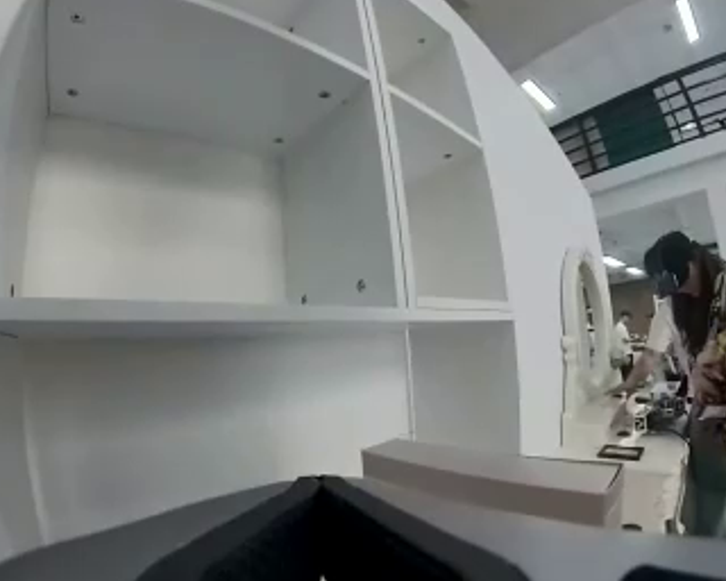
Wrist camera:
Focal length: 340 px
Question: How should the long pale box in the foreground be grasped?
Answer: Grip it gently across its narrow sides.

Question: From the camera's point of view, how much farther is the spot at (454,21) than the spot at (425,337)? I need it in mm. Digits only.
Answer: 588

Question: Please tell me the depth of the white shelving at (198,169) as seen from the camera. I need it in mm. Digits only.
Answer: 474

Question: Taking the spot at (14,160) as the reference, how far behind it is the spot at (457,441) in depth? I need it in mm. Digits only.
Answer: 411

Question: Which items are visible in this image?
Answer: The image shows an empty white shelving unit, a long pale box, a black gripper, a white oval mirror, and a person in a dark cap beside a cluttered table.

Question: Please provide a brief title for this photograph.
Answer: Robot Gripper's View of an Indoor Workspace

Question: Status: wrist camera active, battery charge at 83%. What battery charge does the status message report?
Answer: 83%

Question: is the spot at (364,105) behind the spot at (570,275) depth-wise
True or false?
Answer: false

